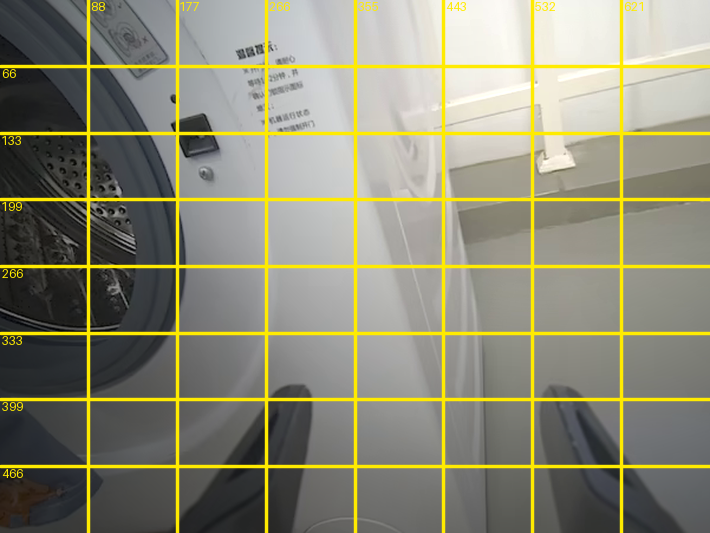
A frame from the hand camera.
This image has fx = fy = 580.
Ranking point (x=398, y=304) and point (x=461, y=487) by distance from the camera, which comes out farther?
Point (x=461, y=487)

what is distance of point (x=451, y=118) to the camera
~105.5 cm

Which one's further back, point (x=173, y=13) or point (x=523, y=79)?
Point (x=523, y=79)

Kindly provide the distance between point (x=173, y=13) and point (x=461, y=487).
~37.2 cm

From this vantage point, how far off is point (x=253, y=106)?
~31.5 cm

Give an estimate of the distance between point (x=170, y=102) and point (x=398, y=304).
~17.3 cm

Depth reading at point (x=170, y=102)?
~34.0 cm

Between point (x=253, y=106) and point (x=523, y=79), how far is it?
~88.4 cm

